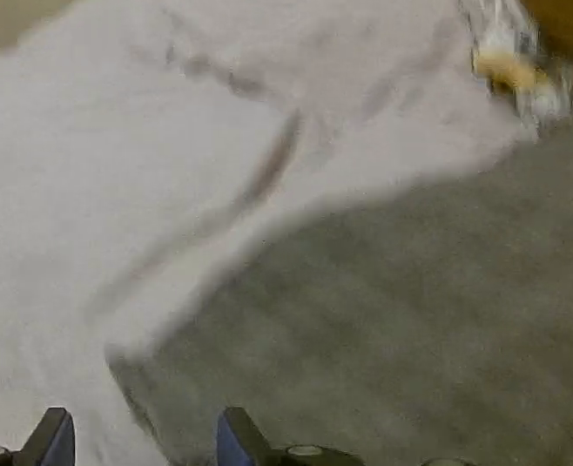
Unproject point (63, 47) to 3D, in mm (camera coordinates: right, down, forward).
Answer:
(-337, -294, 926)

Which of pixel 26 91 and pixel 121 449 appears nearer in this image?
pixel 121 449

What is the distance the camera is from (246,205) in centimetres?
42.1

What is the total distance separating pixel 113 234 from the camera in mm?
427

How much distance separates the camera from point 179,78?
660mm

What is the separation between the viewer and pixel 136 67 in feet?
2.397

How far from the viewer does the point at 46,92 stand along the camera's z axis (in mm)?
743

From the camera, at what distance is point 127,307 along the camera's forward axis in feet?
1.129

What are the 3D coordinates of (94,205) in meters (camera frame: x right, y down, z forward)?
(-0.144, -0.021, 0.467)

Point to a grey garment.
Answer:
(464,303)

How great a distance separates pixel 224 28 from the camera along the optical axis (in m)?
0.679

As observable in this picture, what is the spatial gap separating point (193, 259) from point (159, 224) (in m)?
0.055

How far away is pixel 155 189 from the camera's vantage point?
46.7cm

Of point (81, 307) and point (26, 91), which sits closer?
point (81, 307)

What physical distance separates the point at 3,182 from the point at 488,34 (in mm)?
442

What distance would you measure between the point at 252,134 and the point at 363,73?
0.112 m

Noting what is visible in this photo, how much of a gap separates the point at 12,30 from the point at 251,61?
150.6 cm

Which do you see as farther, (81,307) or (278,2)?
(278,2)
